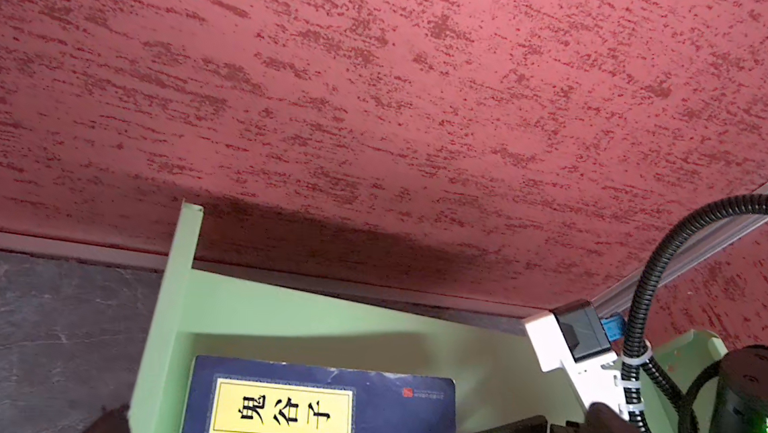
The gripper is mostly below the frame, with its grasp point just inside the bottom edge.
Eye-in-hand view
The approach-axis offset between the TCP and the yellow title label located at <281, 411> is 13.4 centimetres.
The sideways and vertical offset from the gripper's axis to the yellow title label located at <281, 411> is 4.8 centimetres left and 17.4 centimetres down.
